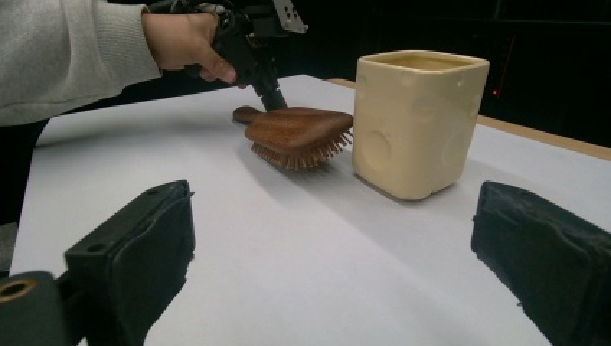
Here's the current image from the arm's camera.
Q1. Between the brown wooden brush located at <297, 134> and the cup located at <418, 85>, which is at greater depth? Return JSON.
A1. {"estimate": "brown wooden brush"}

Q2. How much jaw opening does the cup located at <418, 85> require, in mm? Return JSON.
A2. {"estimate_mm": 95}

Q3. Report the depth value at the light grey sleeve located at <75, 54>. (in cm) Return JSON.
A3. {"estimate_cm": 33.2}

